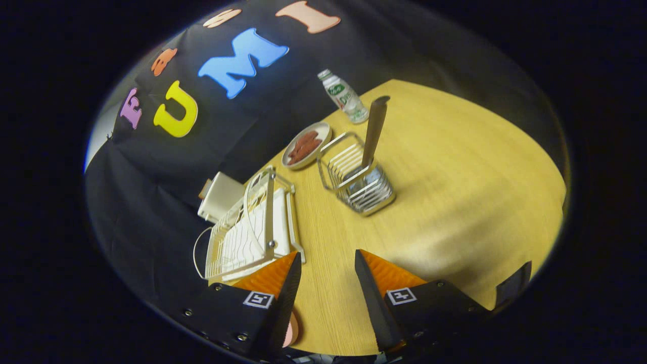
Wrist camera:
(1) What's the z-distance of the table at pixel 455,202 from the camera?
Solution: 16.5 centimeters
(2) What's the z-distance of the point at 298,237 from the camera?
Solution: 30.1 centimeters
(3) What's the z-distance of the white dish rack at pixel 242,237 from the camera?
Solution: 42.6 centimeters
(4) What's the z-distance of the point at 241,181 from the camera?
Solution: 82.6 centimeters
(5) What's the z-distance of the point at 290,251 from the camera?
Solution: 28.6 centimeters
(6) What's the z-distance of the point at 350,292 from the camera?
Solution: 17.8 centimeters
